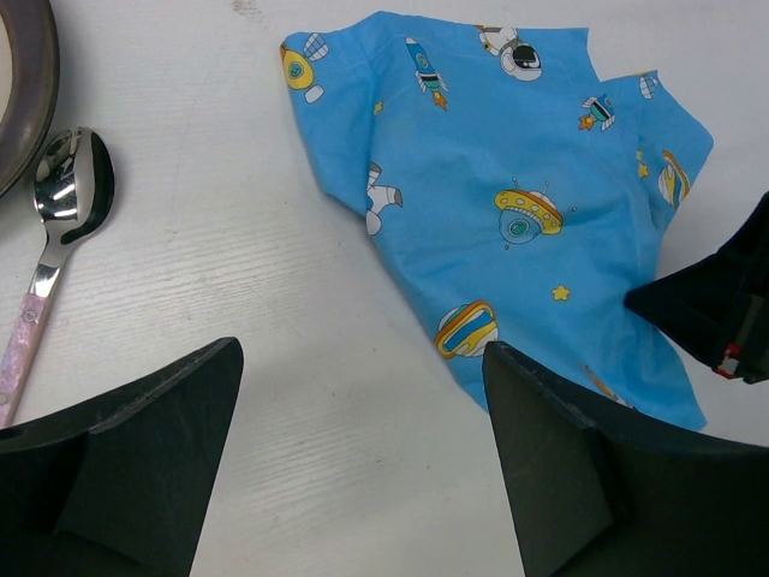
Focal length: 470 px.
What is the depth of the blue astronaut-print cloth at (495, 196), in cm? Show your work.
Actual span ≈ 28.8 cm
Edges: (478, 403), (510, 27)
Span in pixels = √((510 - 478)² + (403 - 27)²) = 377 px
Depth = focal length · actual span / span in pixels = 470 · 28.8 / 377 = 35.9 cm
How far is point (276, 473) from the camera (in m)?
0.29
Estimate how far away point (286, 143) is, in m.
0.31
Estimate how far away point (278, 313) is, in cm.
29.9
